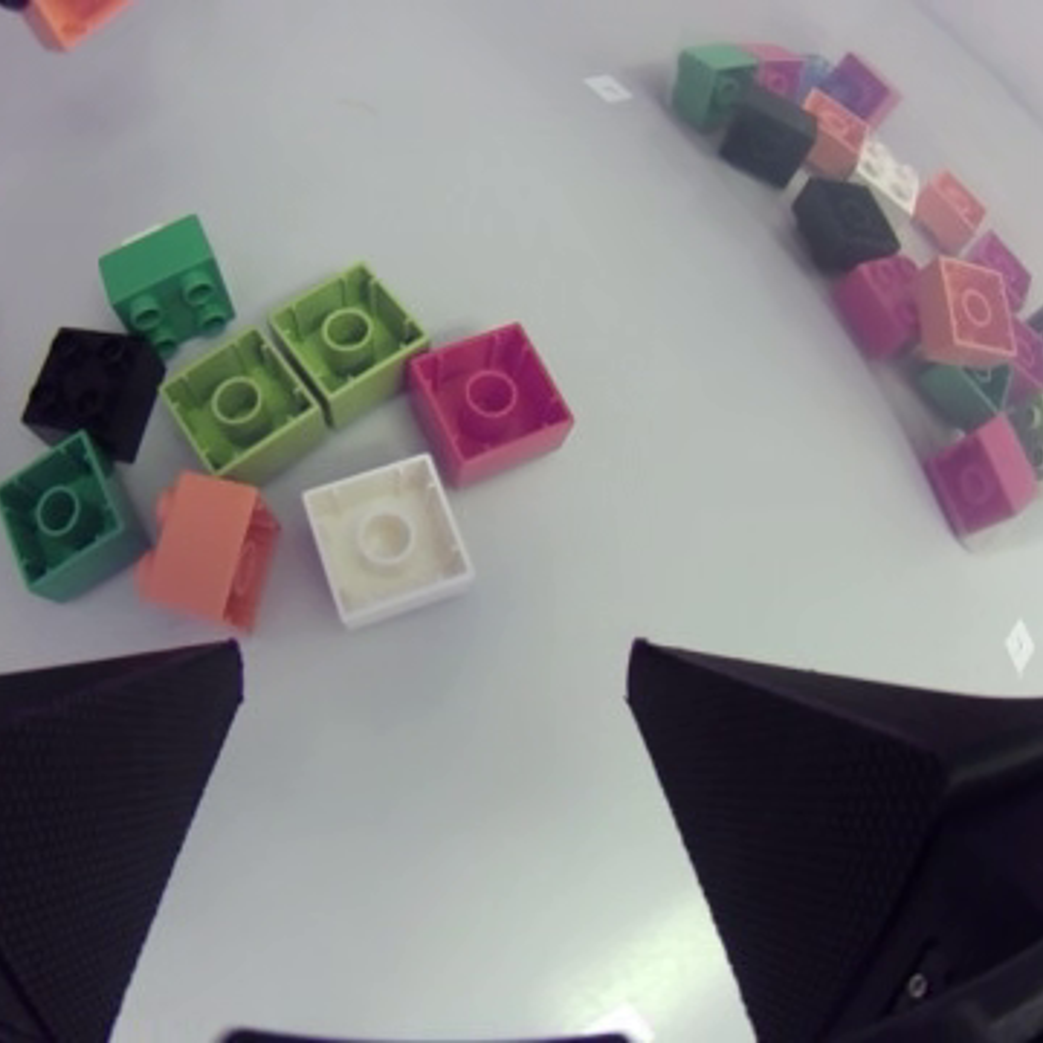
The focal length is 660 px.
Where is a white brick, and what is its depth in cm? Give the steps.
Pixel: (386, 543)
Endpoints: (366, 473), (412, 611)
Size in pixels = √((412 − 366)² + (611 − 473)²) = 145 px
Physical size ≈ 3.4 cm
Distance = focal length × physical size / size in pixels = 660 × 3.4 / 145 = 15.5 cm
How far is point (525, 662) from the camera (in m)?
0.163
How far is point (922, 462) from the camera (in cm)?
18.9
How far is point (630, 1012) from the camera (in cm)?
13.1
